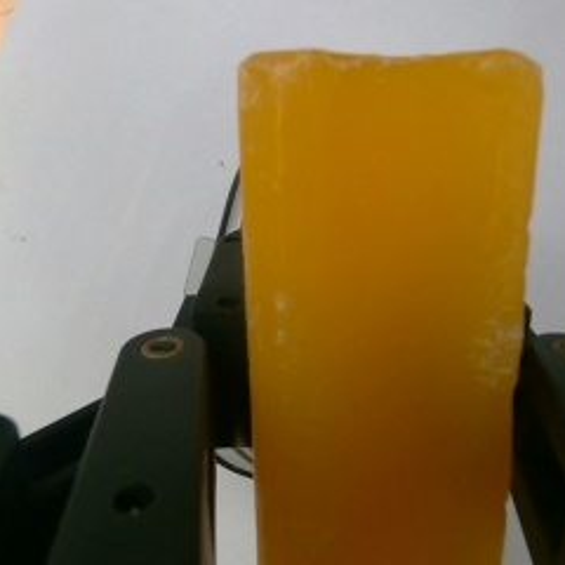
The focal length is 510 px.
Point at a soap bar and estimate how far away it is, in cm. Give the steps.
Position in the image: (391, 140)
Edge pixels: (248, 307), (523, 307)
Apparent size = 523 − 248 = 275 px
True size ≈ 3.9 cm
Depth = focal length × true size / apparent size = 510 × 3.9 / 275 = 7.2 cm
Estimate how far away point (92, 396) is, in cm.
22.9
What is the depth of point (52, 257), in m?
0.237
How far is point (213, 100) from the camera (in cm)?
23.6
